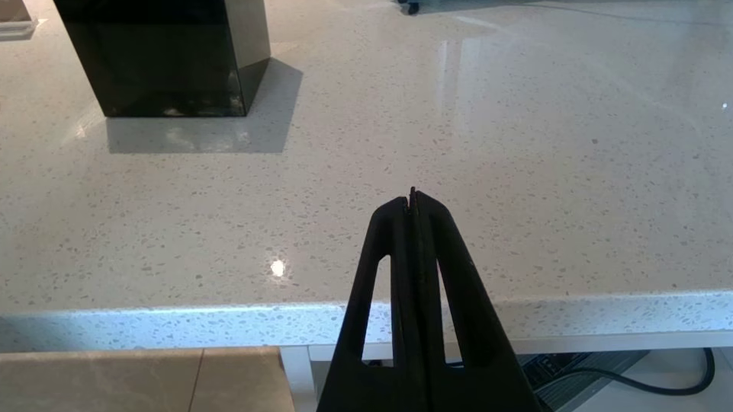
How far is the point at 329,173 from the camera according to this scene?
13.70 inches

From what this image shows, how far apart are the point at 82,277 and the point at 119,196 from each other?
0.238 ft

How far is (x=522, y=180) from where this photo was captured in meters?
0.334

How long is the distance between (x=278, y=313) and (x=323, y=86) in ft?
0.808

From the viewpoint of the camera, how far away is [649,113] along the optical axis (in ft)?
1.289

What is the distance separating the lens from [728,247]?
0.283 m

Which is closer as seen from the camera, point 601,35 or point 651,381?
point 601,35

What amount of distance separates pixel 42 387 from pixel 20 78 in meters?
0.911

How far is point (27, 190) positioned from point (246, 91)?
0.176 meters

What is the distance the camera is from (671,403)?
3.199ft

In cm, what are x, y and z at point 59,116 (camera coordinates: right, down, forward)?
(-26.4, -7.6, 42.7)

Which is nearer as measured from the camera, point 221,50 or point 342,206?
point 342,206

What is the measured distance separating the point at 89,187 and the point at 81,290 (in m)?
0.099

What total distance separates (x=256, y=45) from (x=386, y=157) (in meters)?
0.178

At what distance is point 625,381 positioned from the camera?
3.235 ft

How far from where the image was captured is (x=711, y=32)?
1.697 feet

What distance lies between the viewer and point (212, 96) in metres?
0.401

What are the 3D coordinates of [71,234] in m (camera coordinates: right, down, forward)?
(-0.187, 0.019, 0.312)

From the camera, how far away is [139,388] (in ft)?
3.553

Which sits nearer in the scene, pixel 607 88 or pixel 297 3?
pixel 607 88

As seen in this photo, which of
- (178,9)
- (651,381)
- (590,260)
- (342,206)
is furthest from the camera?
(651,381)

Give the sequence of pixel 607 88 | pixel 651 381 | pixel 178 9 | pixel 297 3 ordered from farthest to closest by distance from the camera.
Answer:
1. pixel 651 381
2. pixel 297 3
3. pixel 607 88
4. pixel 178 9

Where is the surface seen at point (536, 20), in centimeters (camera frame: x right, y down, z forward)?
(18.7, -20.2, 54.1)
